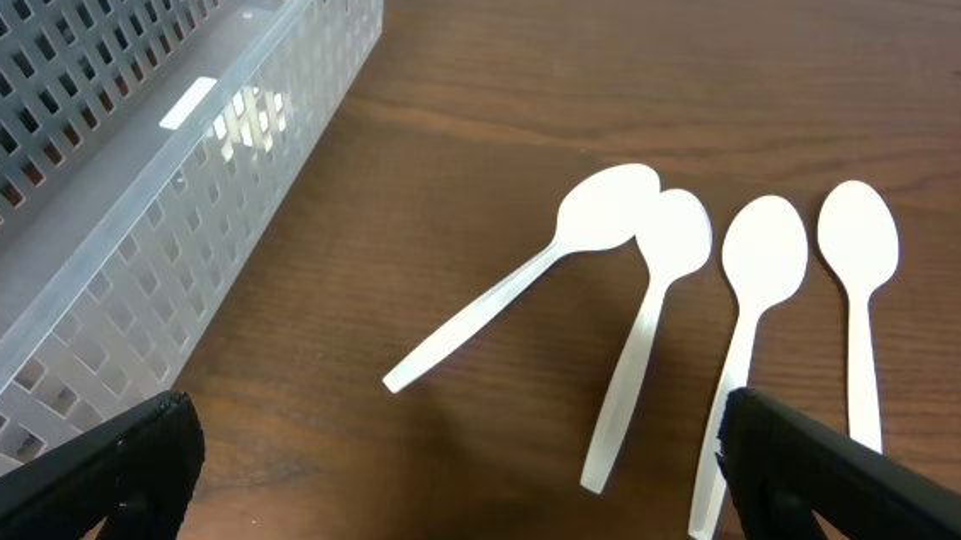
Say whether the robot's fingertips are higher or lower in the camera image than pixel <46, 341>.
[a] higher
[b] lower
[b] lower

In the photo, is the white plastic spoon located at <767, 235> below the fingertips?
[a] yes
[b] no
[b] no

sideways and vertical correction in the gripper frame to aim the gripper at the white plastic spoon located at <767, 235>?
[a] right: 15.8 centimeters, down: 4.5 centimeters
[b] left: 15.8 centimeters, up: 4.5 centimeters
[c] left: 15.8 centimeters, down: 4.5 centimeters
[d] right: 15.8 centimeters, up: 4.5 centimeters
[a] right: 15.8 centimeters, down: 4.5 centimeters

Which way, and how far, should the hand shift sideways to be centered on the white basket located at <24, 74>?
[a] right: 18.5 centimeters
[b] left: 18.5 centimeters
[b] left: 18.5 centimeters

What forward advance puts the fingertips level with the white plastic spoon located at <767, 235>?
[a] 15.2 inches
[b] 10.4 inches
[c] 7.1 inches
[c] 7.1 inches

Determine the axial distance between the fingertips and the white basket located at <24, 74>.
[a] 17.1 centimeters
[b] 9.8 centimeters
[a] 17.1 centimeters

